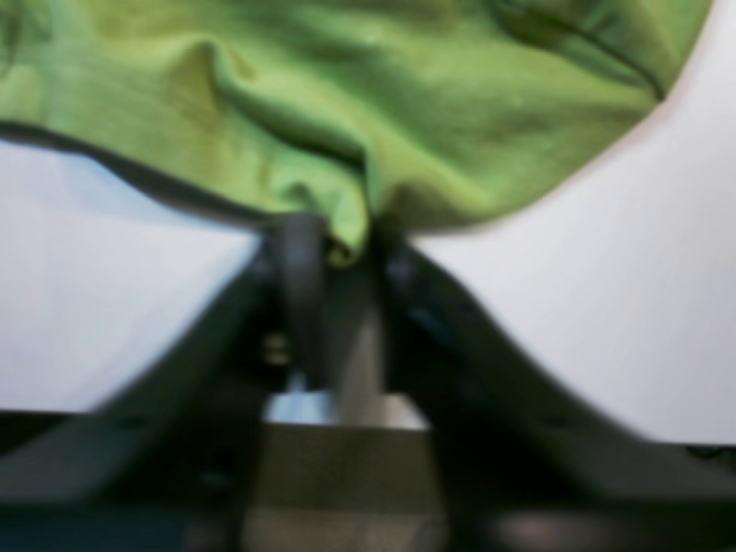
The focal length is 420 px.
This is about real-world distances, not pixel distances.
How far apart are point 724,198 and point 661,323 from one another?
0.038 m

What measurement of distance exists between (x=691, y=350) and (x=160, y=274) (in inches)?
5.73

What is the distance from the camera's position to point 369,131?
0.327 feet

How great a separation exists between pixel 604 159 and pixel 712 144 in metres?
0.030

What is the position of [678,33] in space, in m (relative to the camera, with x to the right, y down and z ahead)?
(0.075, -0.058, 0.104)

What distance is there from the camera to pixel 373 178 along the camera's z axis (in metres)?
0.098

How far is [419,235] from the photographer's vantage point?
10.7 cm

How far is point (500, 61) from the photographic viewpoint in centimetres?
10.0

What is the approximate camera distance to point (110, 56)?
92 millimetres

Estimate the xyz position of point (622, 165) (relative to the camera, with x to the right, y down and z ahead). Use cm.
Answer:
(6.8, -2.9, 11.6)

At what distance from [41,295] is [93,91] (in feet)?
0.180

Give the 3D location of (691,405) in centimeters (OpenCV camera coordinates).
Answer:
(9.0, 3.6, 12.0)

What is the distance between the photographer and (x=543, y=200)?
113 millimetres

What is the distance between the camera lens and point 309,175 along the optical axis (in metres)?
0.100

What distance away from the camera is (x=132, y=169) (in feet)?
0.347

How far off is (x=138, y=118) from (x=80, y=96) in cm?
1.4

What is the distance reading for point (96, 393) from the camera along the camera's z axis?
10.9 centimetres

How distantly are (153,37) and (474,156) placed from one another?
0.263ft
